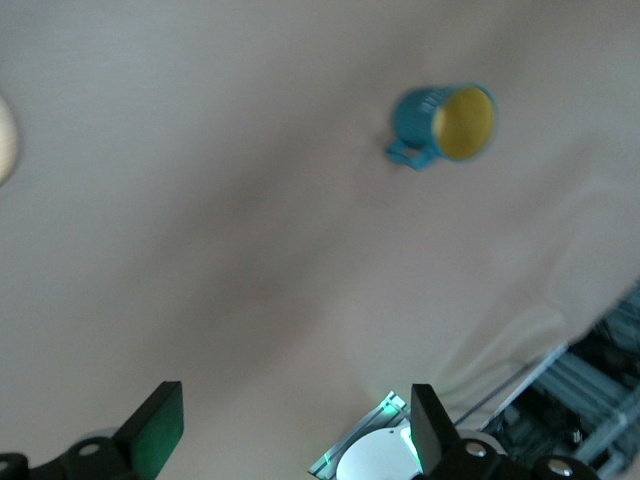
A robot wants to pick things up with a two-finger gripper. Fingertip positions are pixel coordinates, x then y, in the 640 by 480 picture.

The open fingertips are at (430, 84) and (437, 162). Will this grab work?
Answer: Yes

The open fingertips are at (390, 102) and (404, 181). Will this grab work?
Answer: No

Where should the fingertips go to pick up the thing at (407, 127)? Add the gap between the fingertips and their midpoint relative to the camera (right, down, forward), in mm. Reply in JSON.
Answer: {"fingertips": [[426, 85], [439, 160]], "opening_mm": 90, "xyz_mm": [132, -143, 460]}

